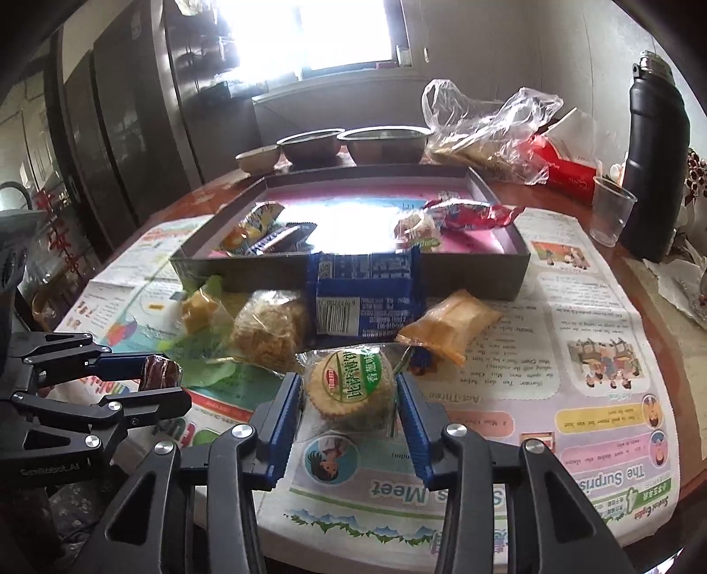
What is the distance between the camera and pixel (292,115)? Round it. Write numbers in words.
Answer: one hundred fifteen centimetres
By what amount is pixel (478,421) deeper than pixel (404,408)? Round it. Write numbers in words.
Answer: two centimetres
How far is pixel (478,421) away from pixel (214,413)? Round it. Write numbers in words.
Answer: fifteen centimetres
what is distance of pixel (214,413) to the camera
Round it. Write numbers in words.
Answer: fourteen centimetres
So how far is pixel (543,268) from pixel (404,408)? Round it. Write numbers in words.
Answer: twenty centimetres
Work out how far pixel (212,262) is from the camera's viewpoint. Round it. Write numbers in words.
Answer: twenty centimetres
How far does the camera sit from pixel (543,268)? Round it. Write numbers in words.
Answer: twenty centimetres
